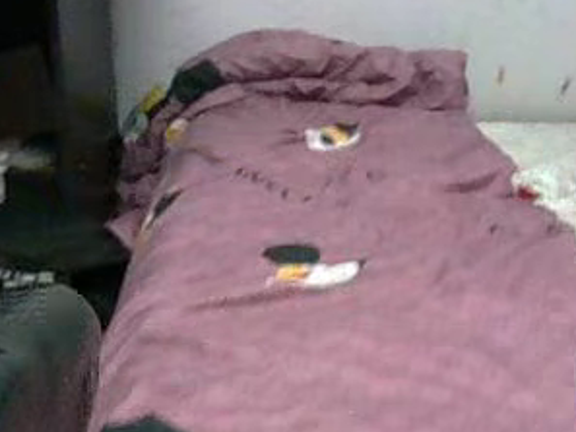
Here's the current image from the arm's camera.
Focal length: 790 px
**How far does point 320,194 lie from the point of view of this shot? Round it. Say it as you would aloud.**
ninety-one centimetres

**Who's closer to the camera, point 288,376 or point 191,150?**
point 288,376

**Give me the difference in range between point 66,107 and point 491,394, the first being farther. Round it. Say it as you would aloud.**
fifty-six centimetres

